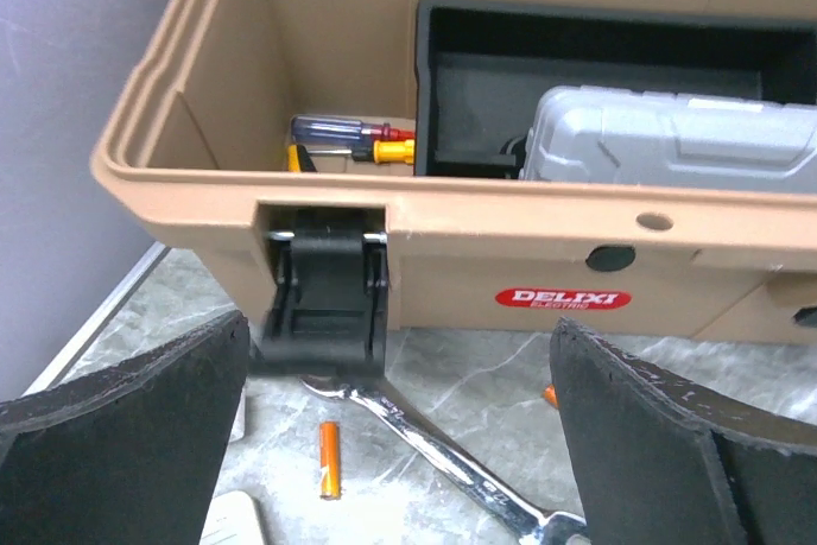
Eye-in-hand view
Query: What's the fingertip-to-target distance if the target is the wrench?
Result: 0.195 m.
Query: How far from the tips of my gripper is the grey case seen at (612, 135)?
Result: 0.168 m.
Query: How deep is the black tray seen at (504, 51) relative to the fingertips, in the gripper's pointing direction?
Result: 0.273 m.
Query: Test item: indicate whether the black tray is located left or right of the gripper.
Result: Right.
